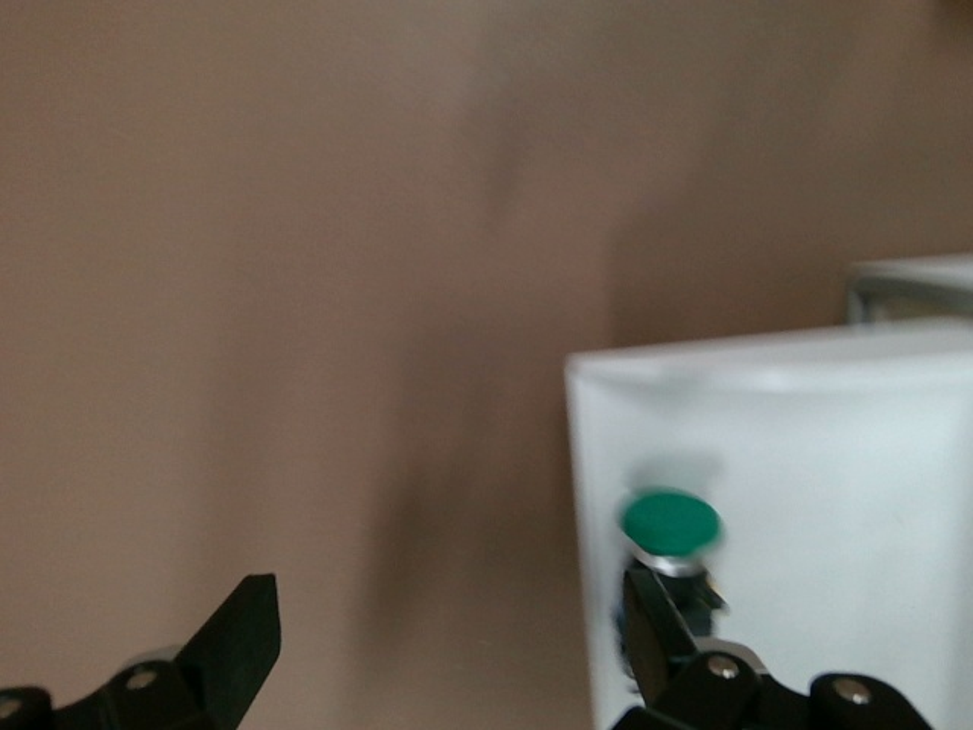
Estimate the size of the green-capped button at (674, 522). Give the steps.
Physical size ~ 3.8 cm
Edge pixels: (621, 522), (719, 522)
Size in pixels = 719 - 621 = 98 px
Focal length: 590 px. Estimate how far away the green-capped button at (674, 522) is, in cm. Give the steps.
Distance from the camera = focal length * physical size / size in pixels = 590 * 3.8 / 98 = 22.9 cm
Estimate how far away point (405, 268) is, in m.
0.304
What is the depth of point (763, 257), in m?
0.299
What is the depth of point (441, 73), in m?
0.276
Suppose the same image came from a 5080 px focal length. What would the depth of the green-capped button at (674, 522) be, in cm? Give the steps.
Distance from the camera = focal length * physical size / size in pixels = 5080 * 3.8 / 98 = 197.0 cm
